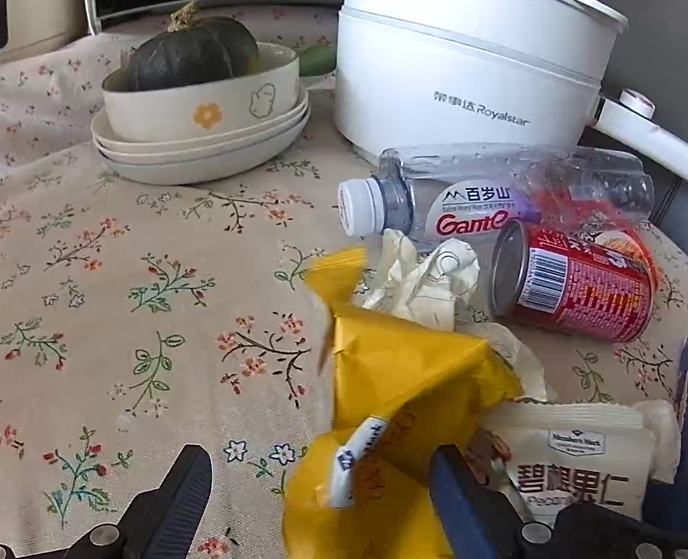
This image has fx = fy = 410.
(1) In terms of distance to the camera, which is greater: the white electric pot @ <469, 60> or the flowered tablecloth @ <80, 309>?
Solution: the white electric pot
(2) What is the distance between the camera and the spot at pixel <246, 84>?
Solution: I'd estimate 0.235 metres.
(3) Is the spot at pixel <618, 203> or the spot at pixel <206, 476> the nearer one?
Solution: The spot at pixel <206, 476> is closer to the camera.
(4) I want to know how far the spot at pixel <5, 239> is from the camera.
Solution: 0.216 metres from the camera.
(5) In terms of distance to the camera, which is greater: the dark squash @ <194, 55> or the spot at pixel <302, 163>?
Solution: The spot at pixel <302, 163> is deeper.
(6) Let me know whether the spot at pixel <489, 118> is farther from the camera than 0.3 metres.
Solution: no
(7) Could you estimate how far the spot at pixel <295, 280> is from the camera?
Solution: It's about 0.212 metres away.
